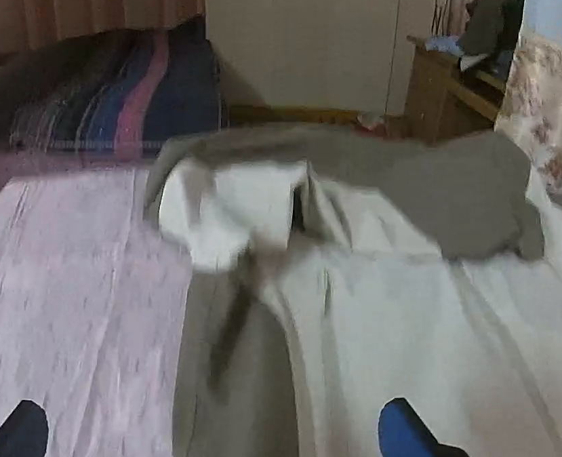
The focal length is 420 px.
Looking at this photo, is pixel [446, 34] or pixel [22, 148] farther from where the picture was taken?
pixel [446, 34]
Is pixel [78, 339] nearer to the point the photo was taken from than pixel [505, 45]? Yes or no?
Yes
How far back from the lens is pixel [350, 367]? Use mm. Just the number.
279
please estimate depth for pixel [64, 388]
Use mm. Just the number.
247
So is pixel [192, 45] further from the camera than 4000 mm, would you say? Yes or no?
No
Measure how far pixel [350, 367] and pixel [78, 339] are from each other. Use mm. Just the number.
206
